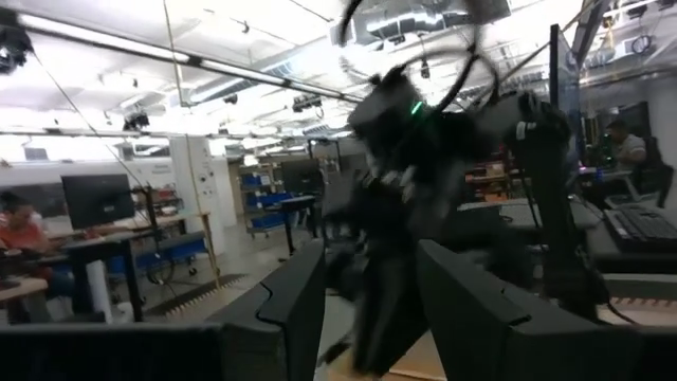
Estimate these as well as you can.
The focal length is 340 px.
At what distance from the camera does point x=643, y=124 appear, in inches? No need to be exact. 173 in
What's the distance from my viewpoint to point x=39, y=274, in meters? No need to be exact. 2.59 m
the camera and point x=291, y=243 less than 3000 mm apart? nope
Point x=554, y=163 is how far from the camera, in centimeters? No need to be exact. 51 cm
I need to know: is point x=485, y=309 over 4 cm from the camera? yep
